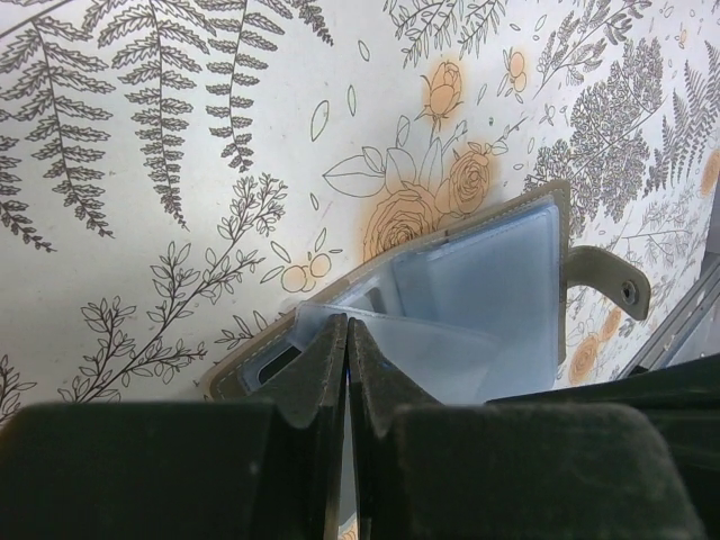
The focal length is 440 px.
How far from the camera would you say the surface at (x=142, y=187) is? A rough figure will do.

11 cm, roughly.

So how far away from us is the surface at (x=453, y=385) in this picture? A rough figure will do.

Somewhere near 19 cm.

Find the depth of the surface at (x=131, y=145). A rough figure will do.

It's roughly 10 cm from the lens.

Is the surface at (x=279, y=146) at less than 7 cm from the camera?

No.

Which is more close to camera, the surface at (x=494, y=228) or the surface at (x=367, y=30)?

It looks like the surface at (x=367, y=30) is nearer.

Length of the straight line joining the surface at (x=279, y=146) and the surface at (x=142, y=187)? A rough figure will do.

4 cm or so.

